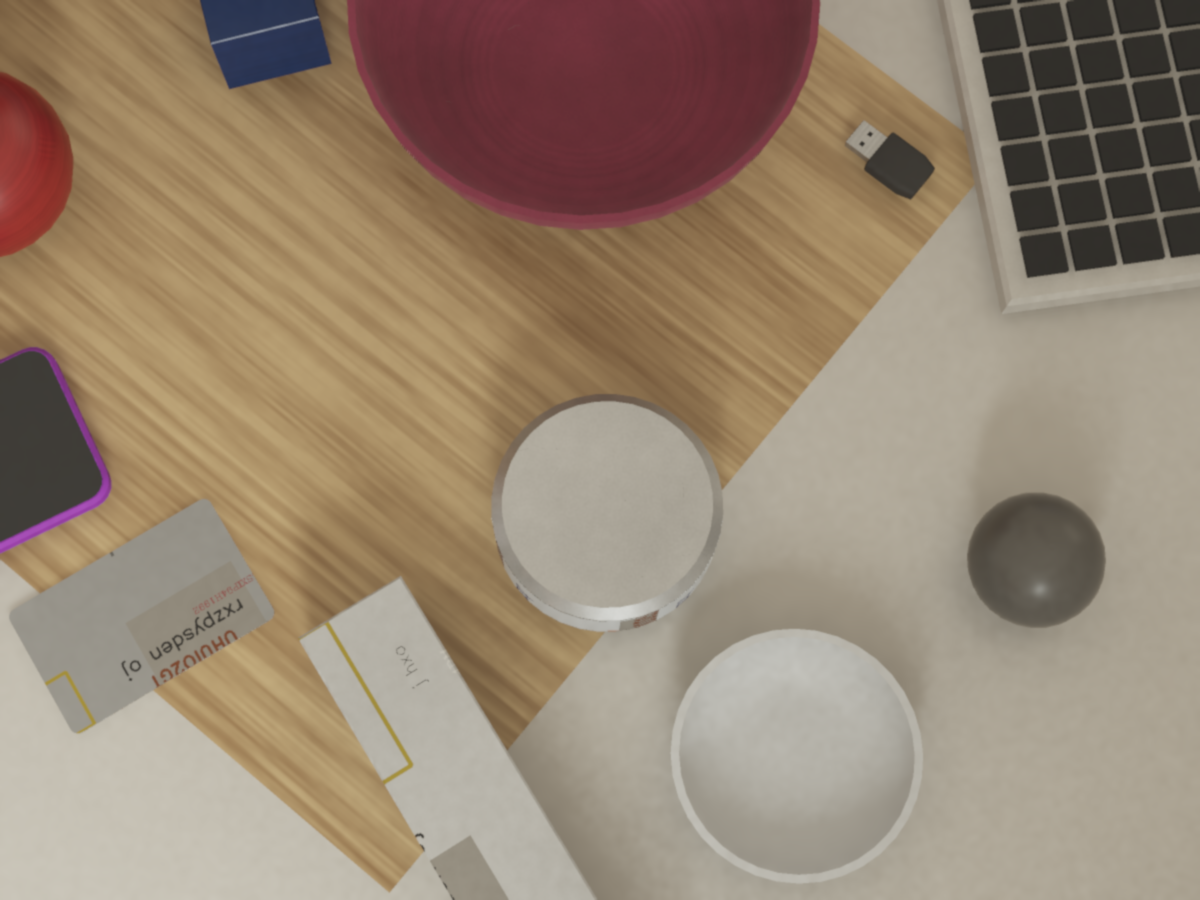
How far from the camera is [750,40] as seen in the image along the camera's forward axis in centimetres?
78.0

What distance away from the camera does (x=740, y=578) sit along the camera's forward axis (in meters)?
0.75

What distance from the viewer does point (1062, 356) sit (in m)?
0.77

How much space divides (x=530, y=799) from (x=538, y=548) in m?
0.09

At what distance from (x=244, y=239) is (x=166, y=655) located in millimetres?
166

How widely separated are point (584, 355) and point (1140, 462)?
0.717 ft

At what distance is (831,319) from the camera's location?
0.78m

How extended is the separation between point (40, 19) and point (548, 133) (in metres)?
0.21

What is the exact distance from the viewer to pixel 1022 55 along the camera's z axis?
0.78 m

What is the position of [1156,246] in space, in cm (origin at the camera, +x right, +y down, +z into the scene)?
(21.5, -7.9, 76.6)

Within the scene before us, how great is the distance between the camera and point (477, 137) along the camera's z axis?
0.78 metres

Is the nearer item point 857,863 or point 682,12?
point 857,863

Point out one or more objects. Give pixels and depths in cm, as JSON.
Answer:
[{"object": "can", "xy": [606, 512], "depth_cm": 71.9}, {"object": "card", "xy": [141, 615], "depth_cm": 74.2}]

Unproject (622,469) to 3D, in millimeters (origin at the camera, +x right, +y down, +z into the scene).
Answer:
(8, 7, 723)

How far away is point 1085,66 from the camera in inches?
30.84

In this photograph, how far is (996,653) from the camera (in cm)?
74.5

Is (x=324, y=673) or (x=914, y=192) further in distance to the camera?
(x=914, y=192)
